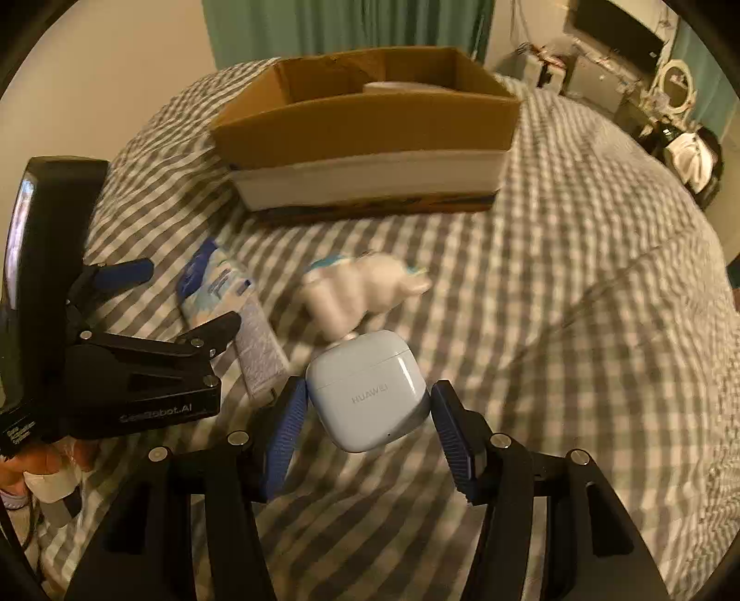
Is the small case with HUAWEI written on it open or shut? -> The case is shut.
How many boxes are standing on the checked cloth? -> One
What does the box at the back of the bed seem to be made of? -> Cardboard
From this vantage point, how far off is the pale blue earbud case seen at [365, 393]? Use a full sentence. -> From where the picture was taken, the pale blue earbud case seen at [365, 393] is about 107 millimeters away.
